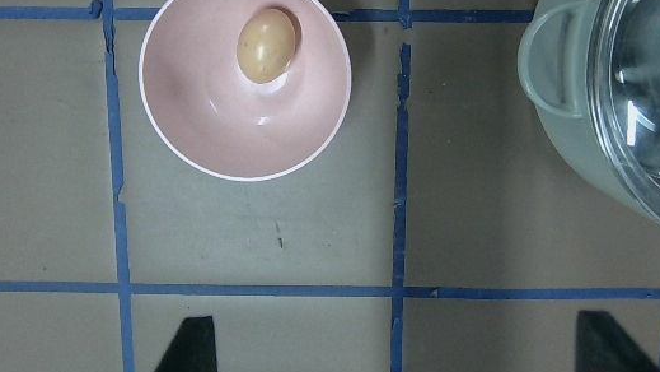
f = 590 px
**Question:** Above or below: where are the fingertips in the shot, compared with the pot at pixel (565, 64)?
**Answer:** below

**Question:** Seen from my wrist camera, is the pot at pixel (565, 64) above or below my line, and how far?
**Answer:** 69 mm up

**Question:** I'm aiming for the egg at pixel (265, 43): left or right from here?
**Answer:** left

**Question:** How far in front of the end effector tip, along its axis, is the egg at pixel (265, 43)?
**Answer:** 289 mm

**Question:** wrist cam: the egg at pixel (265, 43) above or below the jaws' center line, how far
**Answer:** 83 mm up

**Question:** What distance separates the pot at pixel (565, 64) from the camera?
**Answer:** 358 mm

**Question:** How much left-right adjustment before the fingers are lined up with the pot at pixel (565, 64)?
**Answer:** 121 mm right

